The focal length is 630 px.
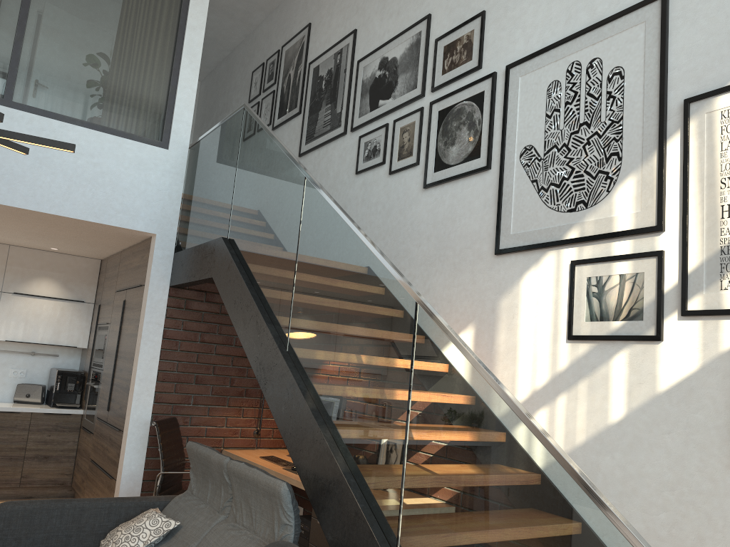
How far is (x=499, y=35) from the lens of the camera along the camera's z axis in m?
4.03

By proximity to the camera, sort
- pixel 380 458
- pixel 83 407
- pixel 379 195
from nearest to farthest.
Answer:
pixel 380 458 → pixel 379 195 → pixel 83 407

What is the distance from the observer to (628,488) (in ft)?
9.22

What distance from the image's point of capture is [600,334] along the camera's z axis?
3039 millimetres

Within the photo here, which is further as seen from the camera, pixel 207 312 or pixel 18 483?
pixel 18 483

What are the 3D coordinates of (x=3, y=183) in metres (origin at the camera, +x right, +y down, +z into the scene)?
(-2.54, -0.63, 4.44)

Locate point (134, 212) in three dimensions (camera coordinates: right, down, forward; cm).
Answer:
(-180, -48, 493)

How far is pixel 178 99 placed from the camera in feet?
17.0

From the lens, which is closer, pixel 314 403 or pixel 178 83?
pixel 314 403

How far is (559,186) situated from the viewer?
340 cm

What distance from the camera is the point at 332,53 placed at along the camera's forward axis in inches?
234

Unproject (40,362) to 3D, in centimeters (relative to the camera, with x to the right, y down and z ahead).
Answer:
(-339, 94, 662)

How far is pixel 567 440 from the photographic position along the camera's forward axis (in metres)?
3.12

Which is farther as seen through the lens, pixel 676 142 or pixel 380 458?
pixel 676 142

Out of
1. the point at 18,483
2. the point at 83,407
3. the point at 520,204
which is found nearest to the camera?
the point at 520,204

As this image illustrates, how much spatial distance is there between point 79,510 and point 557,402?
257 cm

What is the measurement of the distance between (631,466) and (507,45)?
2.56 meters

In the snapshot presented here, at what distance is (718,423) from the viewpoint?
8.32 ft

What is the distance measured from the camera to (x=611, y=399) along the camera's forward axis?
2.95m

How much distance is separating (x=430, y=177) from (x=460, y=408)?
2.51m

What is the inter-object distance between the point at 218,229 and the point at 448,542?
9.60 ft

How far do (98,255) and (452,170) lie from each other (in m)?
4.03

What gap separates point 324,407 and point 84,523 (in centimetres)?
160
